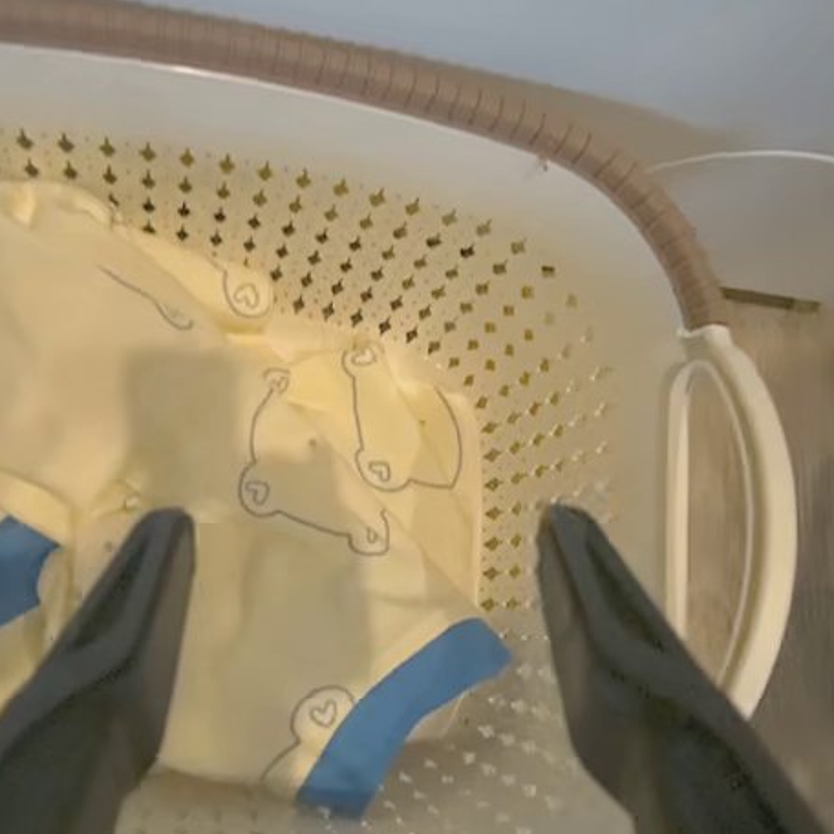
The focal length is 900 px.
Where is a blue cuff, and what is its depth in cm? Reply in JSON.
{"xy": [394, 716], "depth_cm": 30.1}
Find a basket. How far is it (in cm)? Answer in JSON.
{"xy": [156, 37], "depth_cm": 23.9}
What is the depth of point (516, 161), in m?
0.26
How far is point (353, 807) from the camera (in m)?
0.29
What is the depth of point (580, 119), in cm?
26.4
